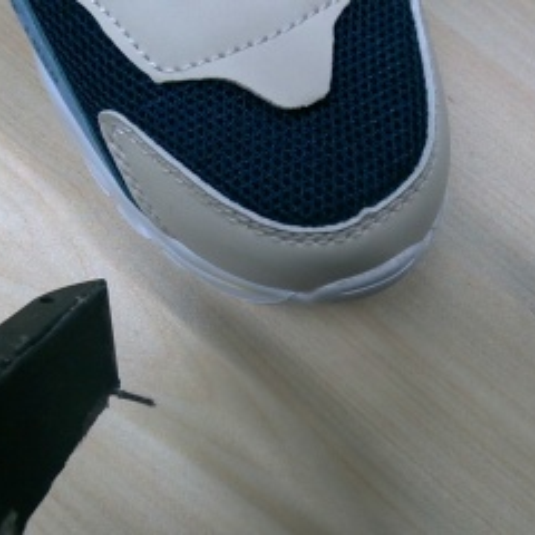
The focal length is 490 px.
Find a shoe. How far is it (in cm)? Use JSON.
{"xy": [253, 110], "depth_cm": 9.2}
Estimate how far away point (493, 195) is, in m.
0.14
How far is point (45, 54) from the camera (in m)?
0.10
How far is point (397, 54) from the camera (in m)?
0.10
